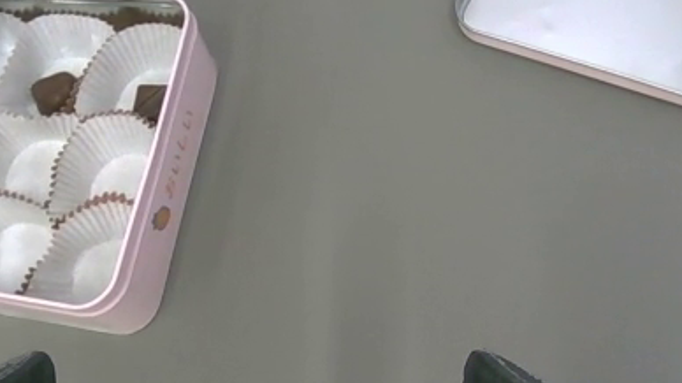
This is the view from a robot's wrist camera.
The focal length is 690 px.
If this photo were cropped to just its left half, would most of the brown chocolate at pixel <50, 90> survive the crop?
yes
Should a hand pushing the brown chocolate at pixel <50, 90> toward the gripper rest on its right side, camera's view?
no
